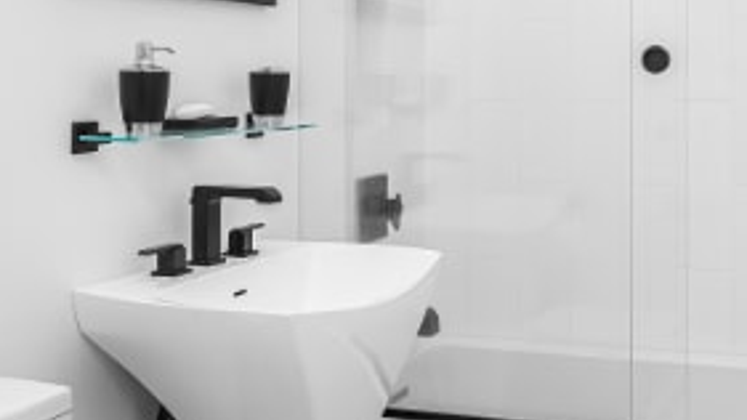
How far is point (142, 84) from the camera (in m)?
1.894
